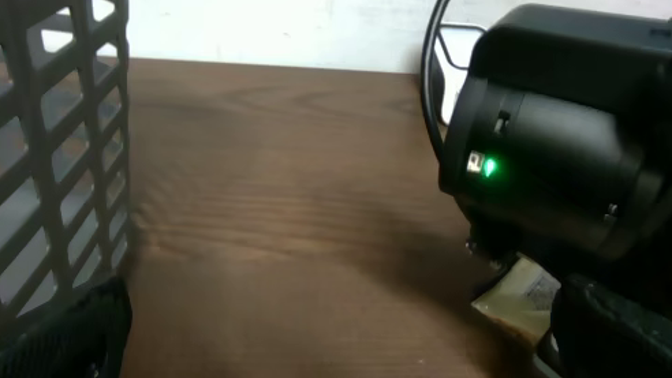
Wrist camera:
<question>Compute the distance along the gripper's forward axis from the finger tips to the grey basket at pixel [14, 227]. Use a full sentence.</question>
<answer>The remaining forward travel before the fingers are even with the grey basket at pixel [14, 227] is 0.053 m.</answer>
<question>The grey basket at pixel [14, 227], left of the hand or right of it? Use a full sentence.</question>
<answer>To bring the tool in line with the grey basket at pixel [14, 227], nudge it left.</answer>
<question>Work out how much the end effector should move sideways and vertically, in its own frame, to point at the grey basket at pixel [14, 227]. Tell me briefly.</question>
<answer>The gripper should go 0.112 m left and 0.021 m down.</answer>
